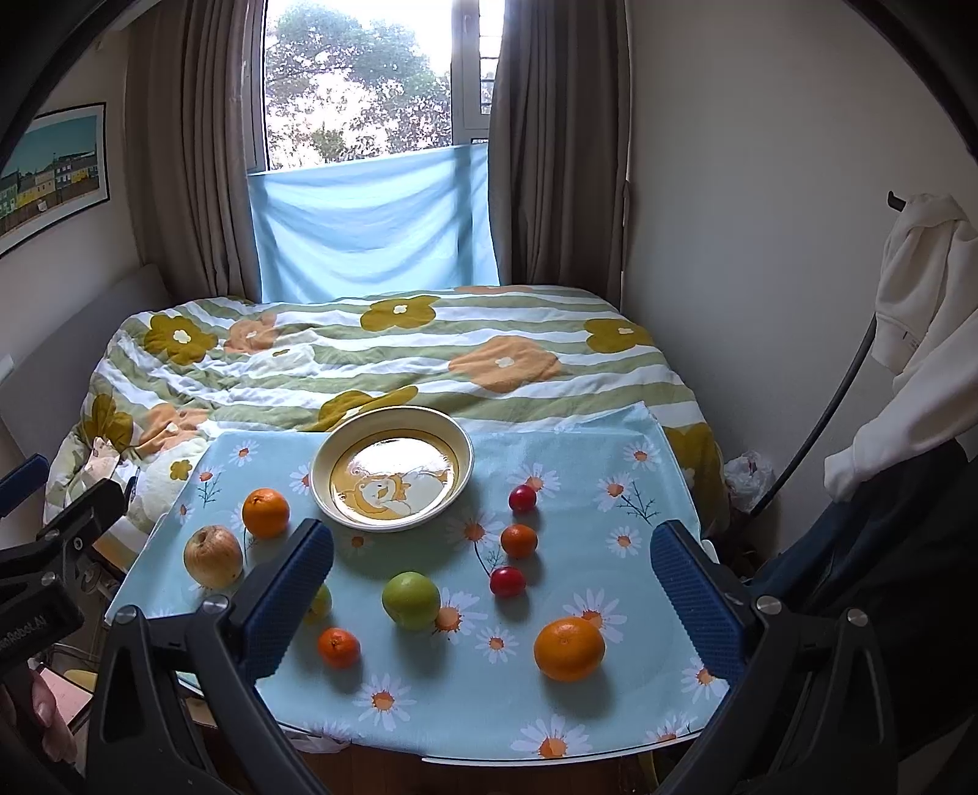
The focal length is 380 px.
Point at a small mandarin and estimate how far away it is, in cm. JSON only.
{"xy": [518, 540], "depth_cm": 35.1}
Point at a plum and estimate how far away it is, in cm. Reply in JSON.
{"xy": [523, 499], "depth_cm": 40.0}
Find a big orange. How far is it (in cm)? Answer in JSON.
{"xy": [569, 649], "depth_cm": 24.8}
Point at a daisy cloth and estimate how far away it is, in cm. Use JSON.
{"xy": [612, 453], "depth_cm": 47.8}
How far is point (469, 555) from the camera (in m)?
0.37
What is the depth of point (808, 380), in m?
0.59
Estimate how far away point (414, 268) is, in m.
1.58
